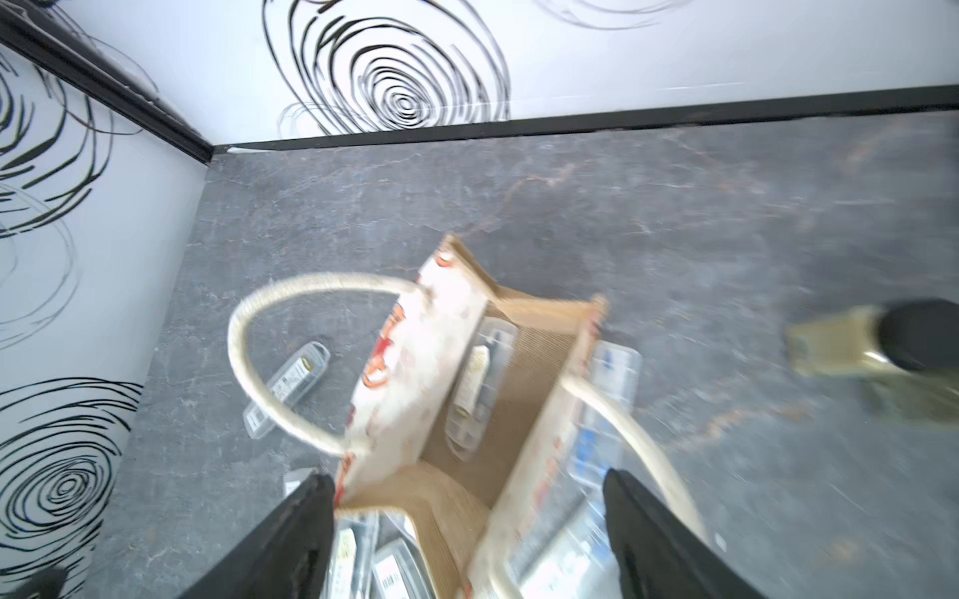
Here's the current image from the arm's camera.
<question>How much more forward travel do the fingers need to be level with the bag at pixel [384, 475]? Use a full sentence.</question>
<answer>Along the tool axis, the bag at pixel [384, 475] sits beyond the tool tip by 13.3 centimeters.</answer>
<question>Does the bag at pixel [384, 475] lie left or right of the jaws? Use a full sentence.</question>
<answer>In the photo, the bag at pixel [384, 475] is found to the left of the gripper.</answer>
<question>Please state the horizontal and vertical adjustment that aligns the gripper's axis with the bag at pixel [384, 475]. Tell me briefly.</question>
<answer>You'd move 7.5 centimeters left and 16.9 centimeters down.</answer>
